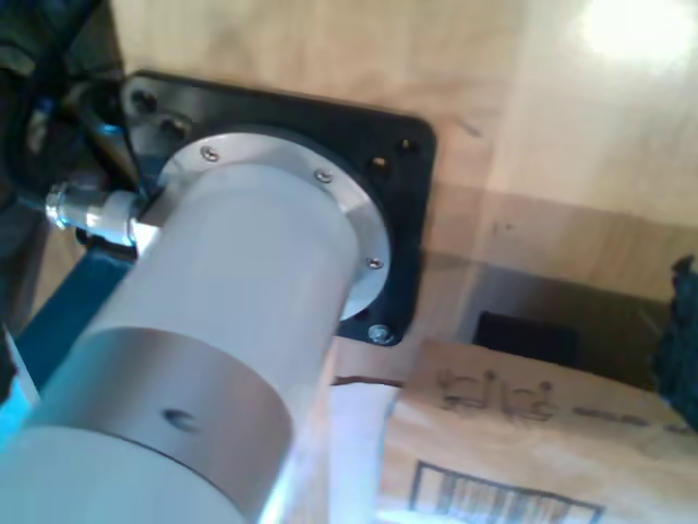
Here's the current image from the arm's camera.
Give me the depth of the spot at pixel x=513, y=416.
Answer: 25.2cm.
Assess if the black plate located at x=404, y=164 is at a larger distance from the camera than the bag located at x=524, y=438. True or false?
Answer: True.
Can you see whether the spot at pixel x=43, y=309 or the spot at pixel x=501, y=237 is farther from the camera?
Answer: The spot at pixel x=43, y=309.
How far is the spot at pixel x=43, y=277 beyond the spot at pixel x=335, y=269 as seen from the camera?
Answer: 13.8cm.
